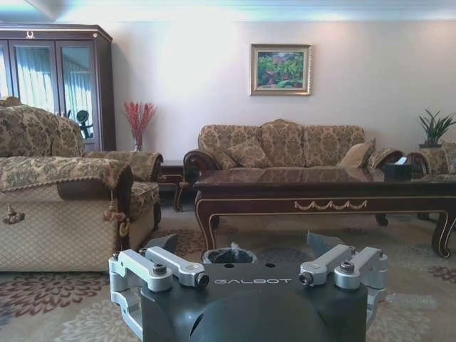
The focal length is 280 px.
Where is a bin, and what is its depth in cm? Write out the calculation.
Pixel: (229, 255)
Opposite edges: (204, 253), (251, 252)
Size in the image = √((251 - 204)² + (253 - 252)²) = 47 px
Physical size ≈ 21.0 cm
Distance from the camera = focal length · physical size / size in the image = 280 · 21.0 / 47 = 125.1 cm
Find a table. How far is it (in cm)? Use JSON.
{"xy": [328, 193], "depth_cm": 171.1}
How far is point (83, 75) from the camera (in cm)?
323.1
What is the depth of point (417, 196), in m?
1.720
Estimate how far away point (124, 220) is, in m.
1.565
